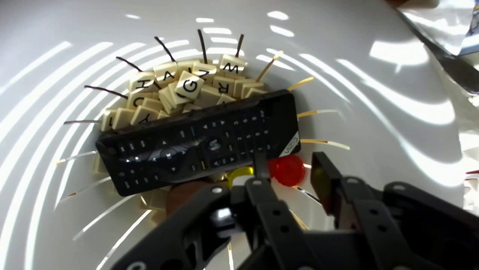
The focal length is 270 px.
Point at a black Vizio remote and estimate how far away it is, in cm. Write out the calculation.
Pixel: (202, 142)
Edges: (105, 166), (297, 120)
Apparent size = sqrt((297 - 105)^2 + (166 - 120)^2) = 197 px
True size ≈ 15.8 cm
Distance = focal length * true size / apparent size = 270 * 15.8 / 197 = 21.7 cm
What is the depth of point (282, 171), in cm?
25.5
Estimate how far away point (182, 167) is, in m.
0.23
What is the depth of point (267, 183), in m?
0.13
